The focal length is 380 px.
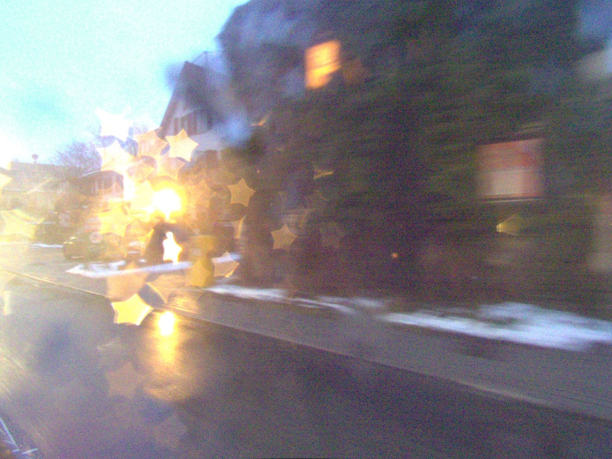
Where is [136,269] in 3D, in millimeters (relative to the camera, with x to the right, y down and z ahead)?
(-6538, 1498, 14671)

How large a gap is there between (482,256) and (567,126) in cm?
236

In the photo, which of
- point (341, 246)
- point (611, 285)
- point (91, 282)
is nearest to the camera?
point (611, 285)

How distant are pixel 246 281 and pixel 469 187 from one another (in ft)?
16.5

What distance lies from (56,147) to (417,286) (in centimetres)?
5733

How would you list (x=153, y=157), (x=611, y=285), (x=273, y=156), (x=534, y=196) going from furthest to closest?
(x=153, y=157), (x=273, y=156), (x=534, y=196), (x=611, y=285)

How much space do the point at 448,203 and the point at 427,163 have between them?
858mm

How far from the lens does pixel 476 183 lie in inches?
243

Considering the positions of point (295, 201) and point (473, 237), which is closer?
point (473, 237)

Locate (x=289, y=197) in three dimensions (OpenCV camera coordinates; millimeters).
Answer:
(-391, -725, 8914)

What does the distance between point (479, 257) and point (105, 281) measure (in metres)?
10.8

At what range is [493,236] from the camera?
21.1 feet

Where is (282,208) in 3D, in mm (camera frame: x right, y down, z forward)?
(-556, -475, 8844)

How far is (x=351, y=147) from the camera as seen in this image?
23.7ft

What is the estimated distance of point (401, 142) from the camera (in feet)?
19.4

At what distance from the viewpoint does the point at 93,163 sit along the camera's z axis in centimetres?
4542

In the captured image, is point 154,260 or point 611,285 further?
point 154,260

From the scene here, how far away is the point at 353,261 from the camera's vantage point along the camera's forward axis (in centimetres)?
757

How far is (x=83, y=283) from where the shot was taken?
11485 millimetres

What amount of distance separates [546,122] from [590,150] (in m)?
0.75

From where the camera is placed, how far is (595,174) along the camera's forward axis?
5.79 m

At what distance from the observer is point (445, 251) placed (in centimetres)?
675

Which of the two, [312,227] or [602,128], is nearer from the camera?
[602,128]
